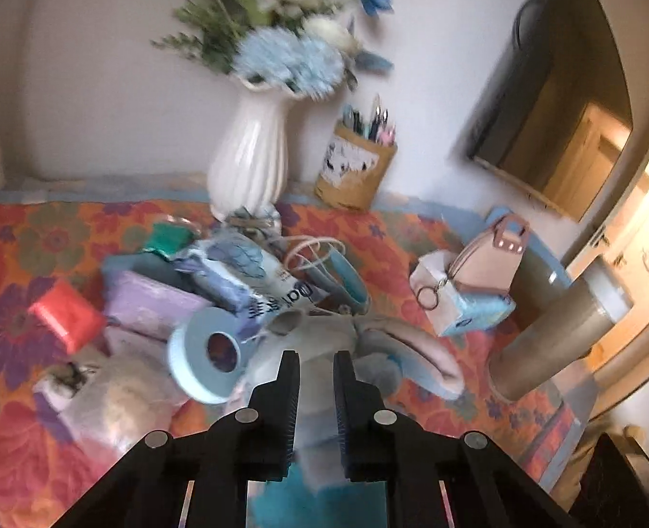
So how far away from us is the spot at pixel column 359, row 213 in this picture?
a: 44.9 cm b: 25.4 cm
a
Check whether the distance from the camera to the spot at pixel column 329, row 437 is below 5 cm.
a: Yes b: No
b
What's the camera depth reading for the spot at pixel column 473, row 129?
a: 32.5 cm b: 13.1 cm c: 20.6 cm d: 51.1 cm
d
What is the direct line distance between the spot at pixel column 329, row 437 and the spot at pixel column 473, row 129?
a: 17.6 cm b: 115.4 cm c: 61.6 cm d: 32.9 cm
c
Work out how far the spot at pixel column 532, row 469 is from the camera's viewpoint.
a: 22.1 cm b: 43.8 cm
a
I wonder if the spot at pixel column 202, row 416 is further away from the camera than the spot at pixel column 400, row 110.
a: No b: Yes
a
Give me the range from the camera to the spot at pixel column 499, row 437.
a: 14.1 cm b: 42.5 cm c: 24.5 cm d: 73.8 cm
c
